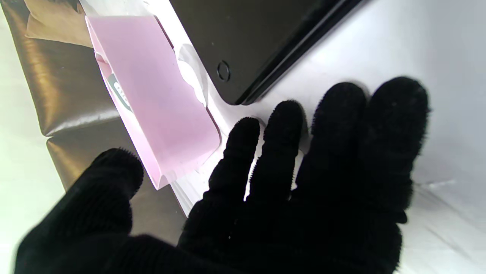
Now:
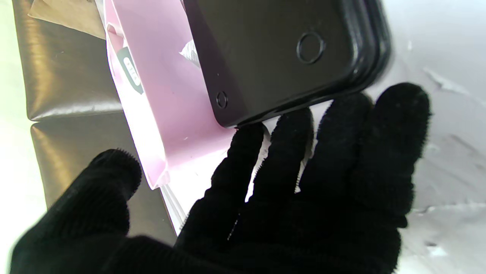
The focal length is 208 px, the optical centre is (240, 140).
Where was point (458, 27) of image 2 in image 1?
[353, 55]
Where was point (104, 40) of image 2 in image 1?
hidden
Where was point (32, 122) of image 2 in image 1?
[46, 138]
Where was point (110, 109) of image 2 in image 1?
[114, 116]
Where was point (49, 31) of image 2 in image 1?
[48, 48]
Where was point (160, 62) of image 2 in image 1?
[144, 84]
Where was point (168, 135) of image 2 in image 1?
[158, 148]
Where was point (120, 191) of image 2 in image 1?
on the gripper
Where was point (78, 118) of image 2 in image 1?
[87, 128]
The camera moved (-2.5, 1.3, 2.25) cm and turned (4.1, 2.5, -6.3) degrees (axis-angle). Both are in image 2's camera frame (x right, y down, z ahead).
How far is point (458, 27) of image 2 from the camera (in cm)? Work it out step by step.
Same point in image 1: (353, 55)
Lens distortion: too large to triangulate
Depth by eye ≈ 6.5 cm
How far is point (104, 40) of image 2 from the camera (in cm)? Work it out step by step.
Same point in image 1: hidden, so can't triangulate
Depth by eye ≈ 54.0 cm
